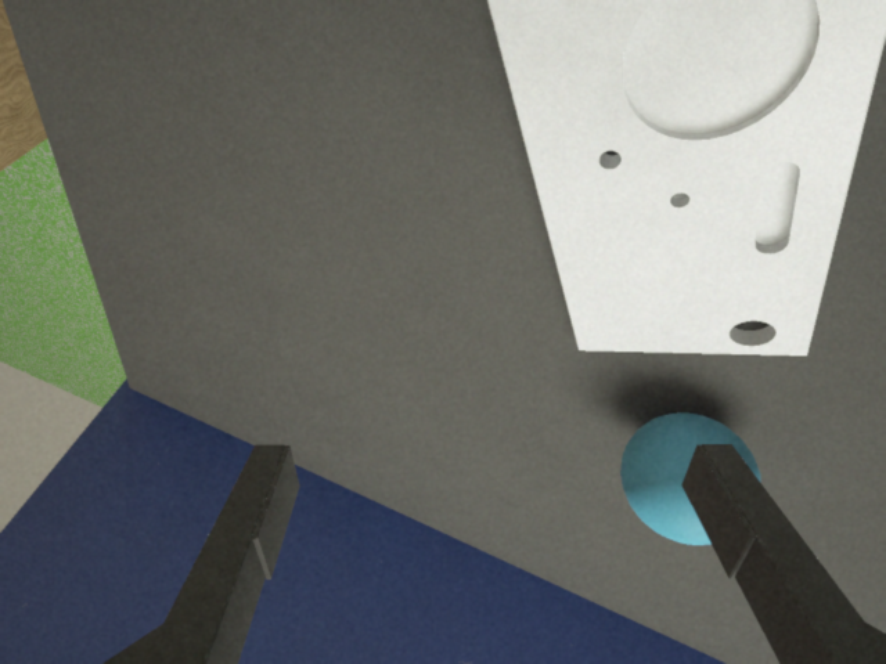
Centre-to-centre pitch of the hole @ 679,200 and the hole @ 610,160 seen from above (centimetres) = 2.6
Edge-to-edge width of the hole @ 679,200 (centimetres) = 0.6
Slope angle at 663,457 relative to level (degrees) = 79
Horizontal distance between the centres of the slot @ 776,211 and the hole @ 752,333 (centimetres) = 5.7
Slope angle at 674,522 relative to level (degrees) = 23
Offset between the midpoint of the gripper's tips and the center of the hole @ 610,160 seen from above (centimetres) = 1.6
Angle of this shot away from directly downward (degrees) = 55
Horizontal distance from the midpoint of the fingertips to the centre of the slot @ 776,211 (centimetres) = 6.2
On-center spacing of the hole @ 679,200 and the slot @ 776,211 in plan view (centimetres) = 2.7
